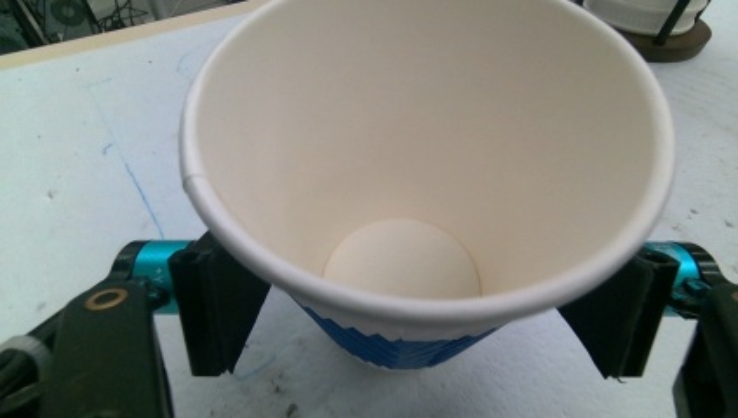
How far does the cup seen at column 418, row 175 sit from the point at column 166, row 67? Measure in centimeters. Format: JSON -> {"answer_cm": 21.4}
Which is closest to the camera between the point at column 636, row 337 and the cup seen at column 418, row 175? Format: JSON -> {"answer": "point at column 636, row 337"}
Report the depth value at the point at column 44, row 119. Measure in centimeters. Format: JSON -> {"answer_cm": 20.6}
Next, the distance between the point at column 167, row 281 and the point at column 249, row 371. Measure in centimeters. Format: JSON -> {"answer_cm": 6.3}
how far is it the point at column 444, row 208 to the point at column 636, row 337
Measure in centimeters. Format: JSON -> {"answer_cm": 6.4}
What is the depth value of the point at column 512, row 40? Measure in centimeters. Format: JSON -> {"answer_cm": 8.8}
depth of the point at column 166, row 67
Measure in centimeters. Format: JSON -> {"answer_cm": 24.6}
What's the distance to the point at column 249, row 371 from the camera position? Measure in centimeters. Format: JSON -> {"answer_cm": 12.2}
